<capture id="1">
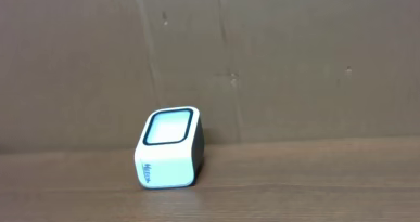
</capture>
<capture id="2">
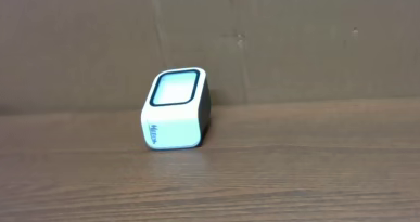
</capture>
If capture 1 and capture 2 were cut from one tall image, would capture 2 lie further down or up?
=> down
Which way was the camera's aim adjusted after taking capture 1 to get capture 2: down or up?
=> down
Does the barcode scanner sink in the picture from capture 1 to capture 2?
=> no
